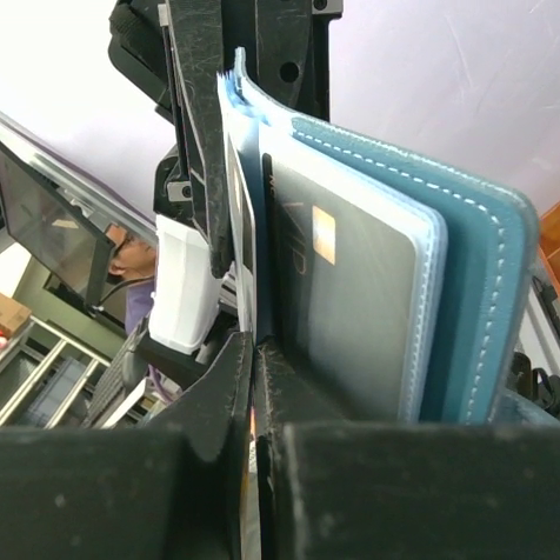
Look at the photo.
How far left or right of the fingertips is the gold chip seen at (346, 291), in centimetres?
Right: 1.9 cm
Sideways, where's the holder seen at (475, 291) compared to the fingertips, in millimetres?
Right: 34 mm
